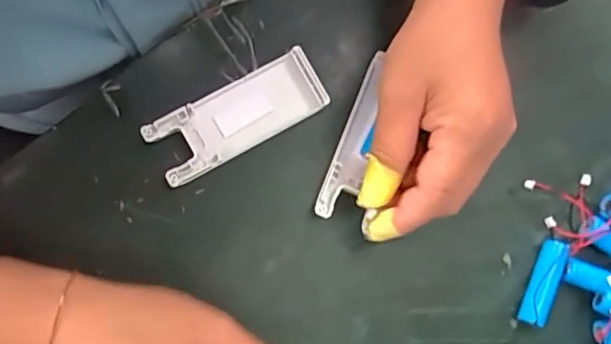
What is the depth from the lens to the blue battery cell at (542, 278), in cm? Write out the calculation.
Opposite edges: (559, 240), (528, 325)
True span across the view ~ 5.2 cm
Apparent span = sqrt((559 - 528)**2 + (325 - 240)**2) = 90 px
Focal length ~ 550 px
Depth = focal length * true span / apparent span = 550 * 5.2 / 90 = 31.8 cm
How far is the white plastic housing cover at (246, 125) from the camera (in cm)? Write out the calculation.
Opposite edges: (164, 175), (326, 90)
True span across the view ~ 10.9 cm
Apparent span = sqrt((326 - 164)**2 + (175 - 90)**2) = 183 px
Depth = focal length * true span / apparent span = 550 * 10.9 / 183 = 32.8 cm
